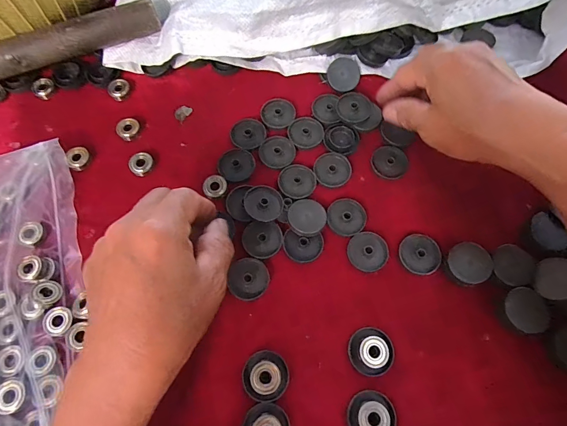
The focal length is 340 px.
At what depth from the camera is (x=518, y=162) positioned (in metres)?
0.20

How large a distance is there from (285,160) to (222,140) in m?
0.06

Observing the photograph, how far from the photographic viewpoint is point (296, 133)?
32.7cm

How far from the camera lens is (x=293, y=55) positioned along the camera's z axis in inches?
14.12

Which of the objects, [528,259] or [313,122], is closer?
[528,259]

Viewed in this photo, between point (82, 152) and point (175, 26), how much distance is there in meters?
0.15

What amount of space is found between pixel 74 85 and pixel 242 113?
0.572 ft

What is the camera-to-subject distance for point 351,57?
34.9 cm

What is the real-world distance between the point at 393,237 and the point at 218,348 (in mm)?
168

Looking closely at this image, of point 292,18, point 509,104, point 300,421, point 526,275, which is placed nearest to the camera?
point 509,104

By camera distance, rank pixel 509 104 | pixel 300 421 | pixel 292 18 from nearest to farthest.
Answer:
pixel 509 104, pixel 300 421, pixel 292 18

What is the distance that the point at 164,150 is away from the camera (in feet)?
1.06

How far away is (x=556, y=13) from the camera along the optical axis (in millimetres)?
342

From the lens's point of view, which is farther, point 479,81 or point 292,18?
point 292,18

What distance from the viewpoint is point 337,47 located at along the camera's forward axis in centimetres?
33.9

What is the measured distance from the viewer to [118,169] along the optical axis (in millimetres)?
319

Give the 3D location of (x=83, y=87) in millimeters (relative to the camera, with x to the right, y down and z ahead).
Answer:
(-202, -127, 347)

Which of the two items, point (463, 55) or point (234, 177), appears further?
point (234, 177)

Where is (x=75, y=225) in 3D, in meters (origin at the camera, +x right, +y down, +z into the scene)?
(-0.180, 0.010, 0.296)

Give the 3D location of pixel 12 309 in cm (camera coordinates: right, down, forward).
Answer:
(-20.7, 7.4, 26.2)

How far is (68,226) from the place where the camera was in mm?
296

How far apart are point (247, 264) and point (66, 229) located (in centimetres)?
16.0

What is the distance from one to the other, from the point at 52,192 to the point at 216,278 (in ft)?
0.65
